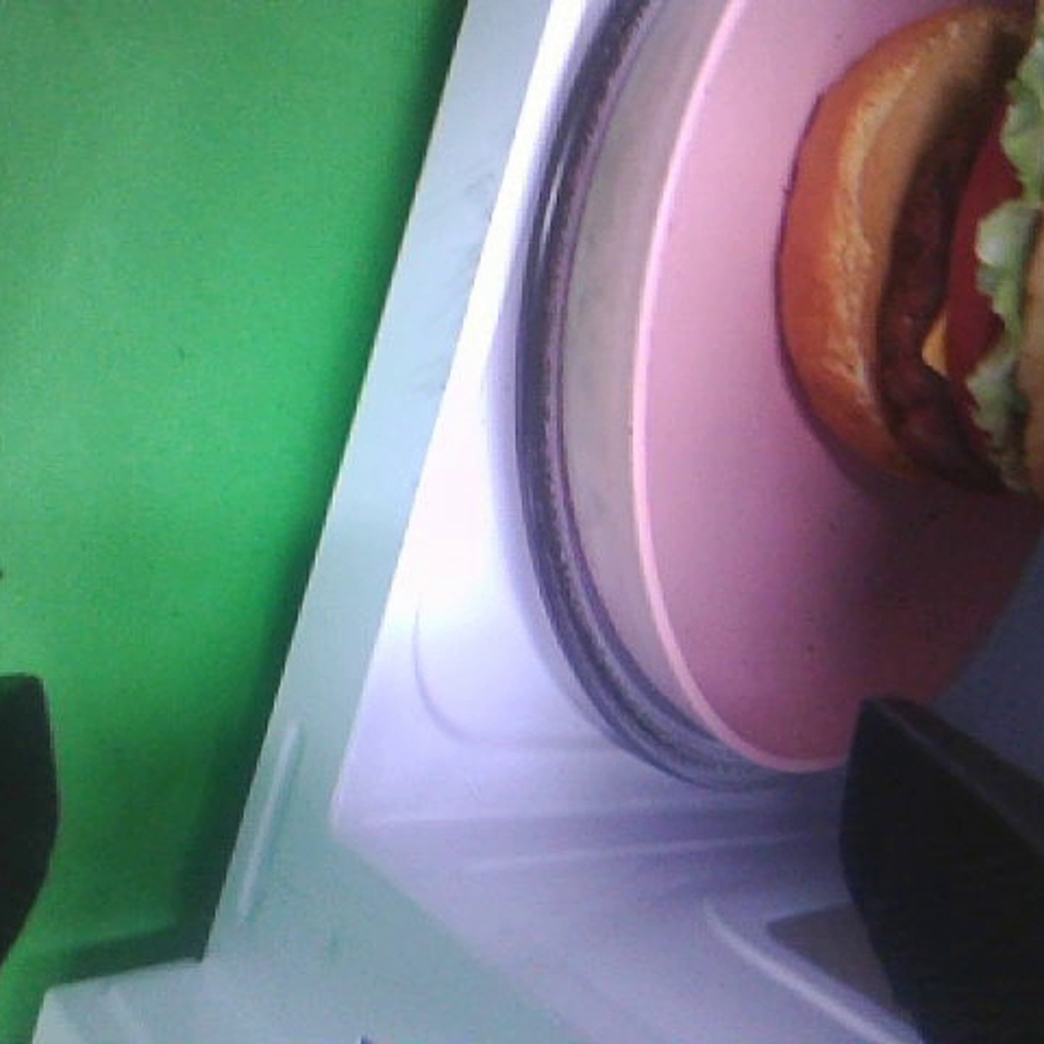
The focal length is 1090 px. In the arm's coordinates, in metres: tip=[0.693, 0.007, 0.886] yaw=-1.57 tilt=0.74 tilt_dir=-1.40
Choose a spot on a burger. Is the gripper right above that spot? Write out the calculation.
Burger: pixel (986, 262)
Where the gripper would land: (37, 531)
Error right in the image: about 0.134 m
Error up in the image: about 0.051 m
Image right, in the arm's axes = (cos(yaw), sin(yaw)) = (cos(-1.57), sin(-1.57)) = (0.001, -1.000)
Image up, in the arm's axes = (-sin(yaw), cos(yaw)) = (1.000, 0.001)
Move = error right * image right + error up * image up = 0.134 * (0.001, -1.000) + 0.051 * (1.000, 0.001) = (0.051, -0.134) m
Target = tip + move = (0.693, 0.007) + (0.051, -0.134) = (0.744, -0.127) m
Length of the move = sqrt(0.051^2 + (-0.134)^2) = 0.143 m
Lined up (within 0.02 m)? 0.143 >= 0.02, so no
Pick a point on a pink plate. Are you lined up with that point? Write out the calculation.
Pink plate: pixel (749, 479)
Where the gripper would land: (37, 531)
Error right in the image: about 0.139 m
Error up in the image: about -0.001 m
Image right, in the arm's axes = (cos(yaw), sin(yaw)) = (cos(-1.57), sin(-1.57)) = (0.001, -1.000)
Image up, in the arm's axes = (-sin(yaw), cos(yaw)) = (1.000, 0.001)
Move = error right * image right + error up * image up = 0.139 * (0.001, -1.000) + (-0.001) * (1.000, 0.001) = (-0.001, -0.139) m
Target = tip + move = (0.693, 0.007) + (-0.001, -0.139) = (0.692, -0.132) m
Length of the move = sqrt((-0.001)^2 + (-0.139)^2) = 0.139 m
Lined up (within 0.02 m)? 0.139 >= 0.02, so no
